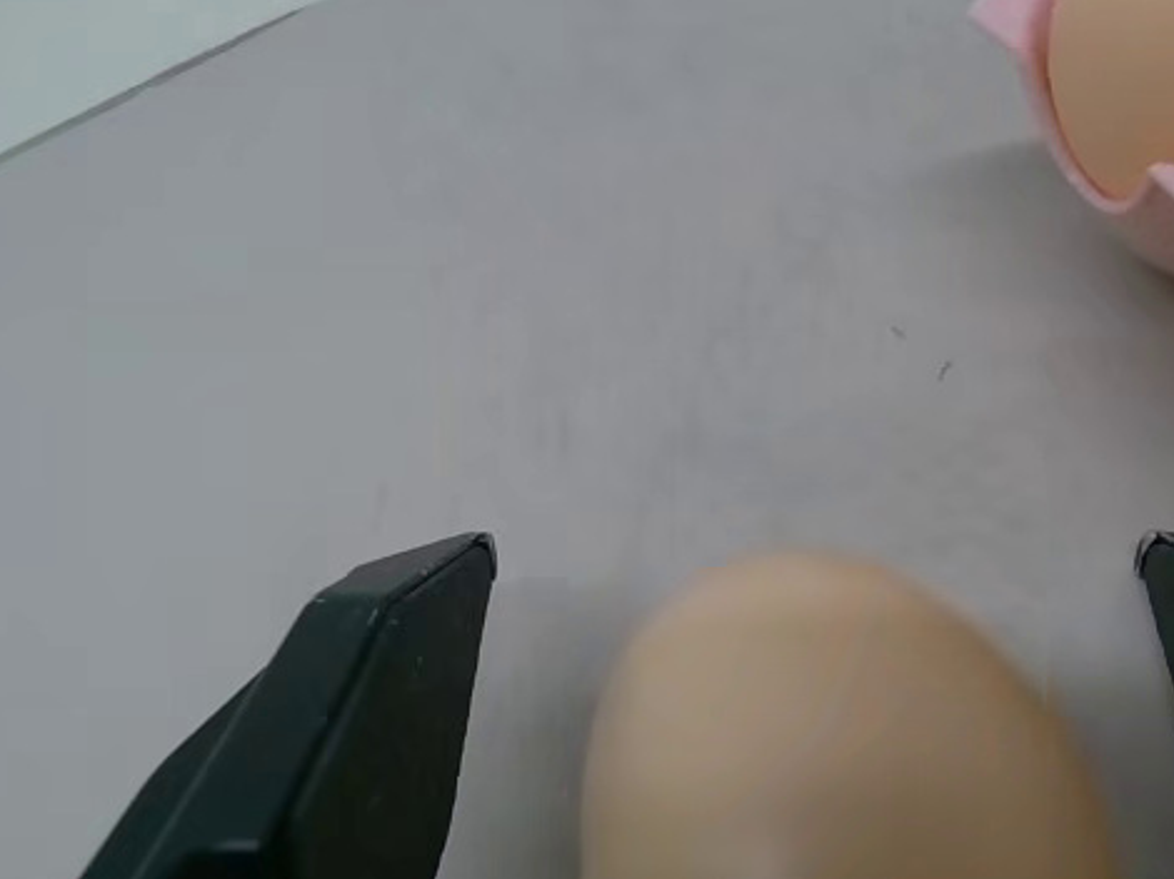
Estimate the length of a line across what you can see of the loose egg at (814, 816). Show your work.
Real span ≈ 4.2 cm
Edge pixels: (582, 820), (1104, 813)
Span in pixels = sqrt((1104 - 582)^2 + (820 - 813)^2) = 522 px
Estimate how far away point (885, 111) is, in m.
0.15
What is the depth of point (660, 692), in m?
0.08
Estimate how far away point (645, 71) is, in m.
0.17
